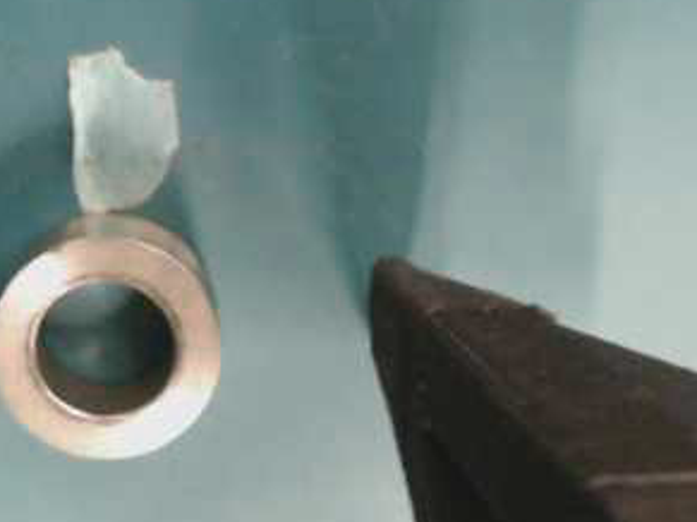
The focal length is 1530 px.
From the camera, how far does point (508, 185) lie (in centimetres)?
17.3

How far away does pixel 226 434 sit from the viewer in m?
0.177

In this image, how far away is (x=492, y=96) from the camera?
17.0 cm

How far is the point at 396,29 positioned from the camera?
0.167 m

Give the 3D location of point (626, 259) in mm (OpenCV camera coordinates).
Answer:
(31, 0, 177)

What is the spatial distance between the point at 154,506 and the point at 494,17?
68 millimetres

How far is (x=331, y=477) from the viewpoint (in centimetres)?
18.0

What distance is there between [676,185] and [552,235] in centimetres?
1.5

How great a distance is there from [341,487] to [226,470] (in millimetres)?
14

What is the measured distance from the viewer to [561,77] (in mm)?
171

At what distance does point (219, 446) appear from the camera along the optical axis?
0.583 ft

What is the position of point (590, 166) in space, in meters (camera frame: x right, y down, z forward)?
(0.027, -0.011, 0.174)

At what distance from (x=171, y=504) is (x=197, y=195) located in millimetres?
37

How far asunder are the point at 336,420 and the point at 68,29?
5.5cm

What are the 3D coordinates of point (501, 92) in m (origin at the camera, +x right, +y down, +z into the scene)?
(0.017, -0.019, 0.170)

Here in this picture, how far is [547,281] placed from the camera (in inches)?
6.97

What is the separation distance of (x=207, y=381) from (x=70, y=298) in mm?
19

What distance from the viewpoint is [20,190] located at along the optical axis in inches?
6.53
